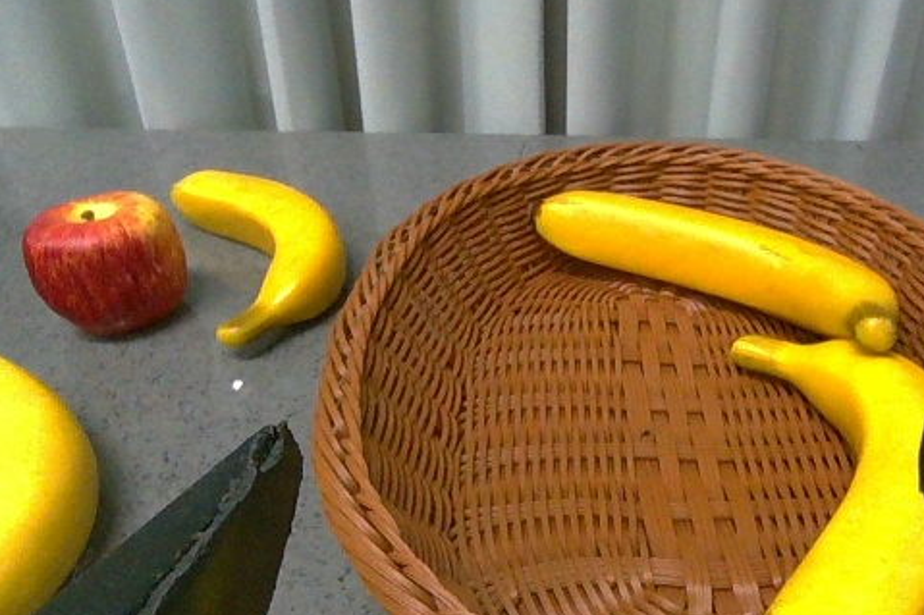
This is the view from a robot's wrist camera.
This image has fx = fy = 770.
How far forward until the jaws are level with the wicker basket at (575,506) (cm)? 12.3 centimeters
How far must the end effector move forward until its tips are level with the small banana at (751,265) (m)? 0.238 meters
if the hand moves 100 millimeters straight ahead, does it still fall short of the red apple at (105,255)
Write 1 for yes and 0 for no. 1
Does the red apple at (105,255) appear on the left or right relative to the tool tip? Left
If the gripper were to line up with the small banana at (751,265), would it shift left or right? Right
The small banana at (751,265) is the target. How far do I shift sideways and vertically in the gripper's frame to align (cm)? 9.8 centimeters right, then 11.1 centimeters down
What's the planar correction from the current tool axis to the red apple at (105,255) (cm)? 20.6 centimeters left, then 10.6 centimeters down
